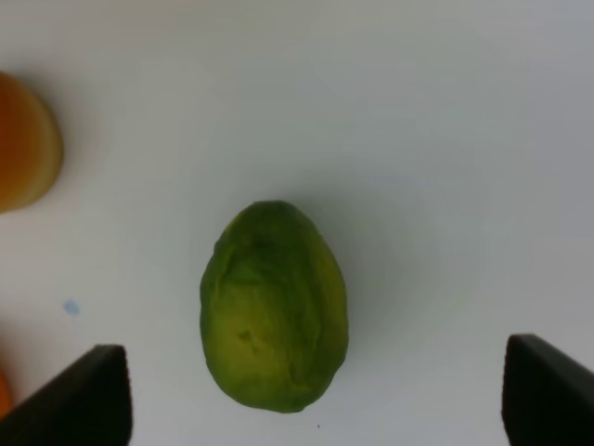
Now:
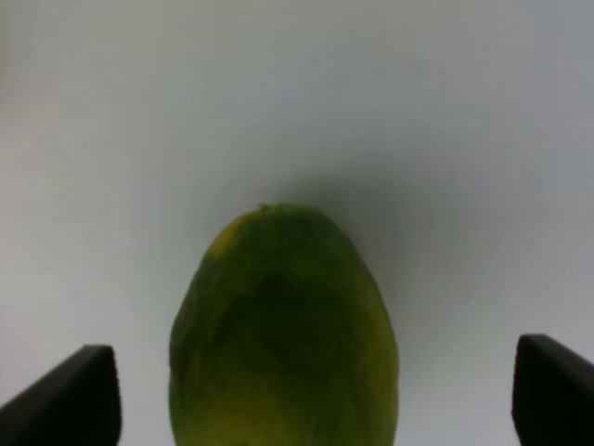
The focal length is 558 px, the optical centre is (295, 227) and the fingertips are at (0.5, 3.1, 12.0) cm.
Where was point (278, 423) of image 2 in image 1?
[266, 317]
